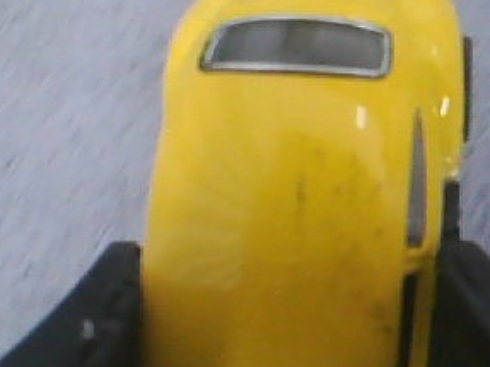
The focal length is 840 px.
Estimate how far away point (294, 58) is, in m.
0.109
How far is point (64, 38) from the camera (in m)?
0.292
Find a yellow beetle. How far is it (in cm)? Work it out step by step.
Pixel: (316, 81)
Edge pixels: (147, 233), (435, 249)
Apparent span = sqrt((435 - 147)^2 + (249 - 233)^2) = 288 px
True span: about 3.6 cm
Depth = focal length * true span / apparent span = 840 * 3.6 / 288 = 10.5 cm
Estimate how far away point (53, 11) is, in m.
0.295
